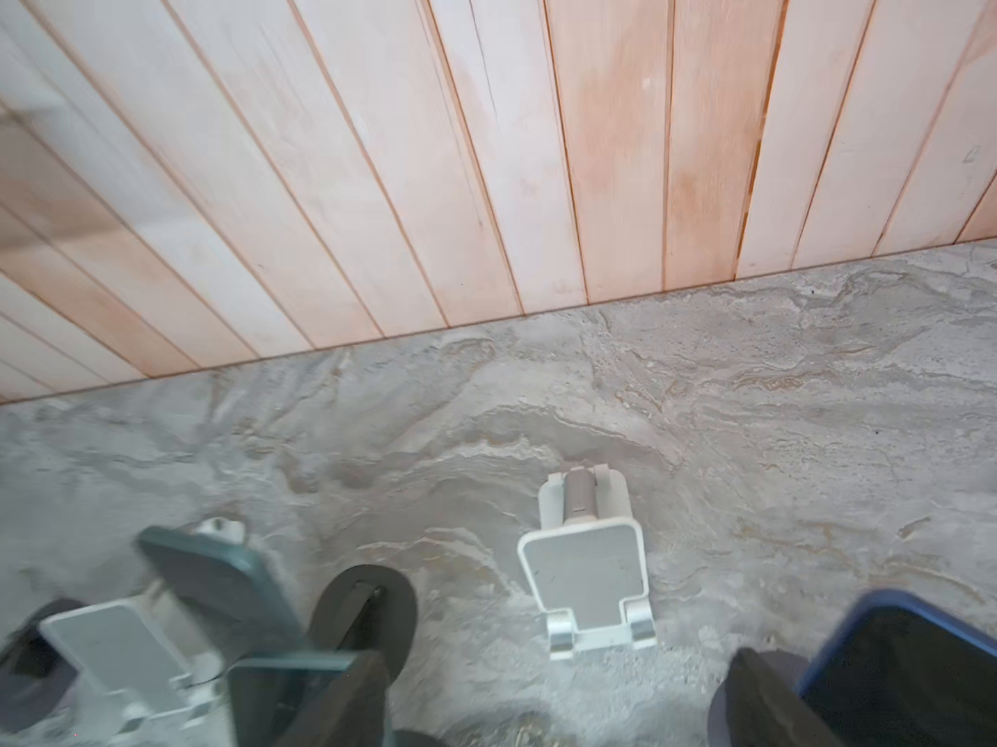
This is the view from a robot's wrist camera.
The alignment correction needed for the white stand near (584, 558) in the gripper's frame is 1.9 cm to the right and 9.4 cm down.
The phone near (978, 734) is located 15.2 cm from the end effector's fingertips.
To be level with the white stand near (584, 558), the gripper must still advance 12.9 cm.
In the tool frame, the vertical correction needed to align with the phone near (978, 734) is 6.5 cm down.
